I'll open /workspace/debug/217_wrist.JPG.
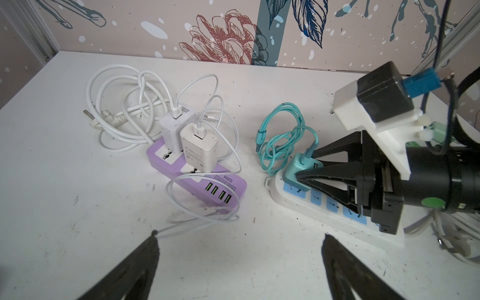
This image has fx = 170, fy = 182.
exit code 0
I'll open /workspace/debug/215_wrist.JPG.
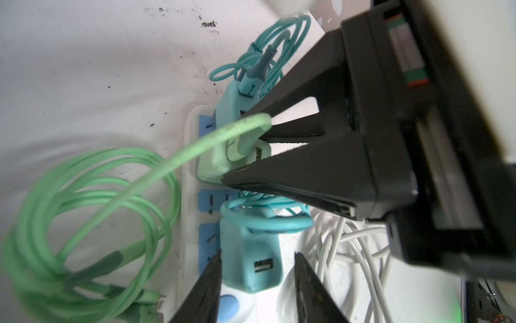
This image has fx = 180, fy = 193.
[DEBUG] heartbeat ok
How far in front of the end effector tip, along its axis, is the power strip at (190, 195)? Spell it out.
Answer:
fifty-six millimetres
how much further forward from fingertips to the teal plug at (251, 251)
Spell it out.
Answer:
nine millimetres
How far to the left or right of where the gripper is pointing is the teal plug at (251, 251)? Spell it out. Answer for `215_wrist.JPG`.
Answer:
left by three millimetres
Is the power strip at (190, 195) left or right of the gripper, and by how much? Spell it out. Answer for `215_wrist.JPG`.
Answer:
left by fifty-four millimetres
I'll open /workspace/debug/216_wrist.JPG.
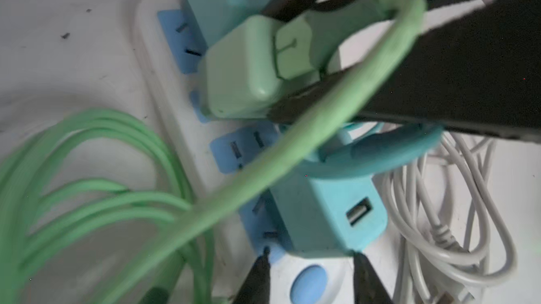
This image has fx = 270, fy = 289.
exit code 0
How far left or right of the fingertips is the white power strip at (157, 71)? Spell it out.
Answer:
left by seventy-four millimetres
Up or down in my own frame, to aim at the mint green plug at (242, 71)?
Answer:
up
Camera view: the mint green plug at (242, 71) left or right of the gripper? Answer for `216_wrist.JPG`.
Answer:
left
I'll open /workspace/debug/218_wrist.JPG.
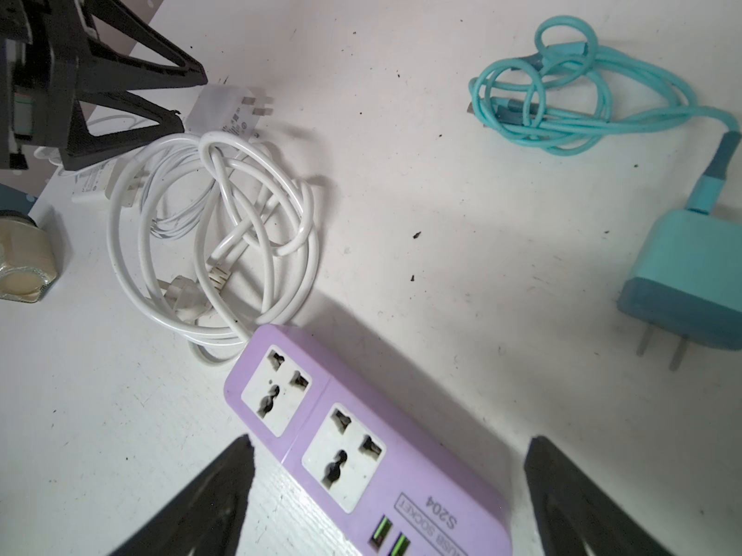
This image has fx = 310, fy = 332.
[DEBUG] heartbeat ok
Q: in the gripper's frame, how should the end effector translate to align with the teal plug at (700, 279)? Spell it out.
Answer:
right by one hundred twenty-five millimetres / up by twenty-nine millimetres
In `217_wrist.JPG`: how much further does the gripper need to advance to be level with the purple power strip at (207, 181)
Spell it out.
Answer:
one hundred thirty-one millimetres
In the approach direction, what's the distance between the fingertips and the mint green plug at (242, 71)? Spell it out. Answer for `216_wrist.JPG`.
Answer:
twenty-five millimetres
